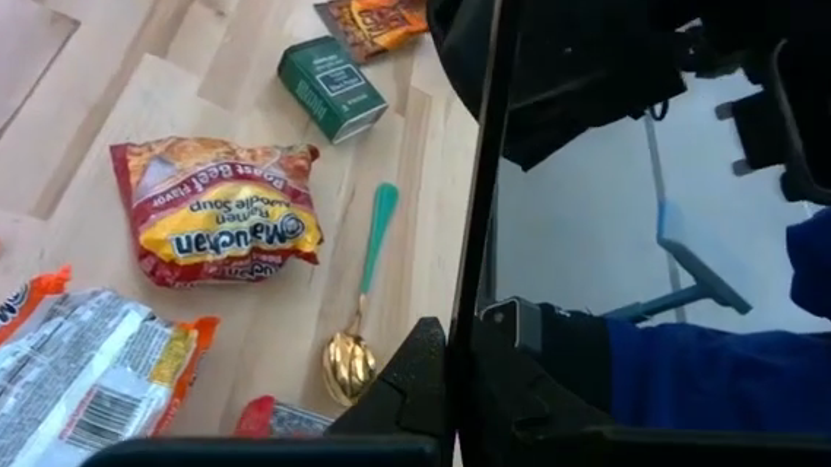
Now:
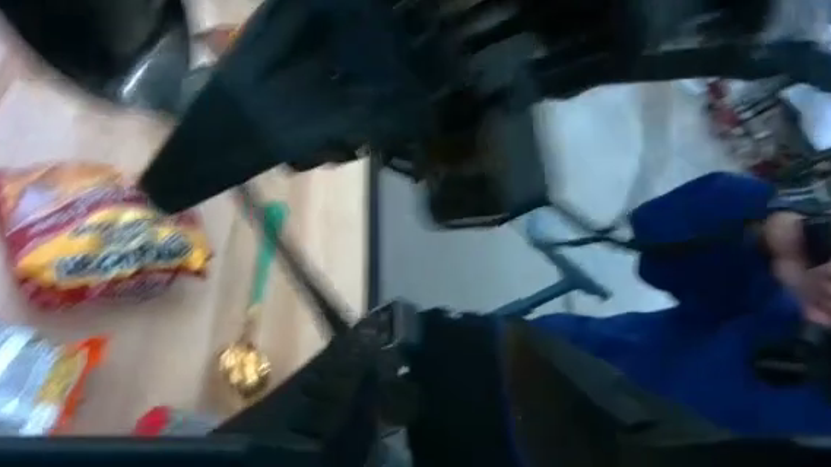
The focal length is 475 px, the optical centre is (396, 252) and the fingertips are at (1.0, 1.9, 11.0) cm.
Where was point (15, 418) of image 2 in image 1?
[131, 396]
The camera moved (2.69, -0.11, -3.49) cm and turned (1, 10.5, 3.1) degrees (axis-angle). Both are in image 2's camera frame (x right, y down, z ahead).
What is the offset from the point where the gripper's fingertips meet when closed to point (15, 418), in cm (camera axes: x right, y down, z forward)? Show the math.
Same point in image 1: (131, 396)
Lens distortion: small
Corrected for the turn = (131, 396) rotated by (-1, -10.5, -3.1) degrees = (10, 444)
Parallax in y = 444 - 418 = 26 px
Pixels from centre = 444 - 252 = 192 px
Depth = (focal length · move down - pixels from centre · move ahead) / parallax = (475 · (-0.11) - 192 · (-3.49)) / 26 = (-52.25 - (-670.08)) / 26 = 617.83 / 26 = 23.8 cm
Right of the camera ≈ -19.4 cm
Down from the camera ≈ 8.4 cm
From the fingertips = (right, down, depth) - fingertips = (-19.4, 8.4, 23.8) - (1.0, 1.9, 11.0) = (-20.4, 6.5, 12.8) cm
Would closing now pinch that exact spot? no
